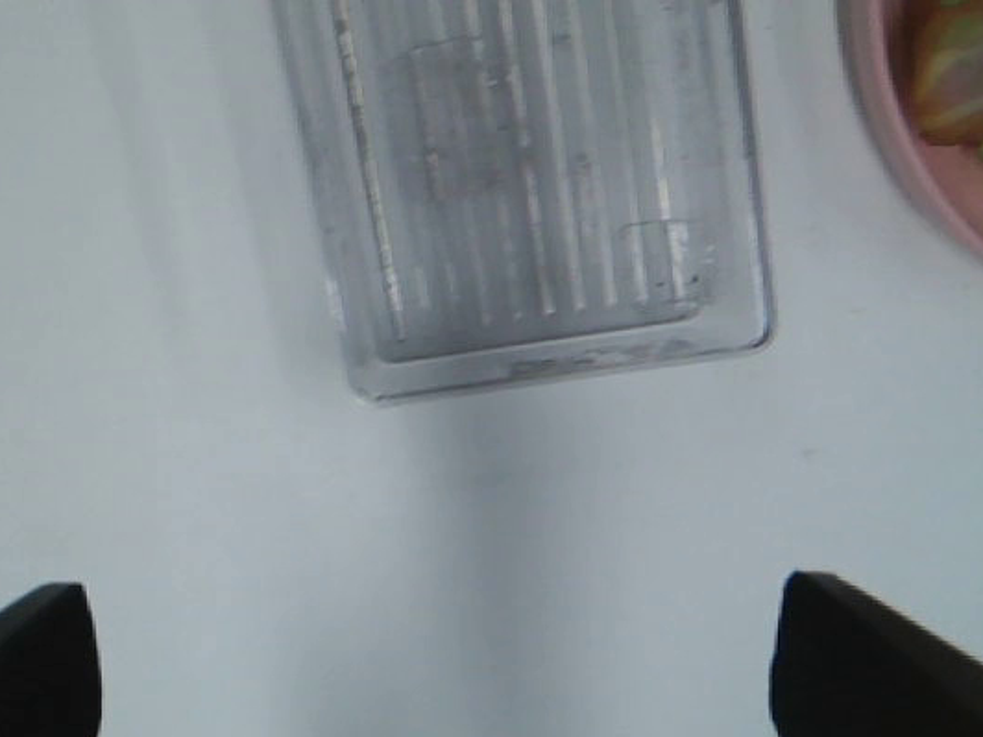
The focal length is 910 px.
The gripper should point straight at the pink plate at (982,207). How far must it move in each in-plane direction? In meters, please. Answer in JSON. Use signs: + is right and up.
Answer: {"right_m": 0.19, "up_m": 0.02}
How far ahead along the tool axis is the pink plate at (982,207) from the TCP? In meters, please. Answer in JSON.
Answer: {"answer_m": 0.21}
